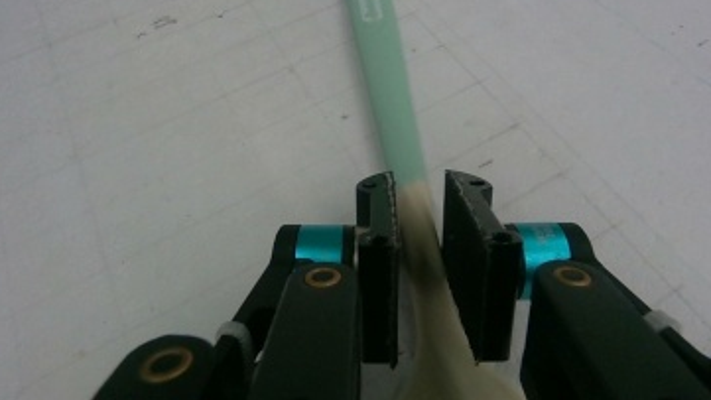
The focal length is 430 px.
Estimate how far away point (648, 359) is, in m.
0.050
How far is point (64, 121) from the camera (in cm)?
13.7
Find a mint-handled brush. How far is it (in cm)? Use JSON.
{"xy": [455, 397], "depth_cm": 8.1}
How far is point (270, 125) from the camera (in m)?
0.132
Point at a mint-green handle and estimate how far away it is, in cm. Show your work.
Position in the image: (369, 0)
Edge pixels: (365, 75), (403, 67)
Size in pixels = sqrt((403 - 365)**2 + (75 - 67)**2) = 39 px
Real size ~ 1.3 cm
Depth = focal length * real size / size in pixels = 430 * 1.3 / 39 = 14.3 cm
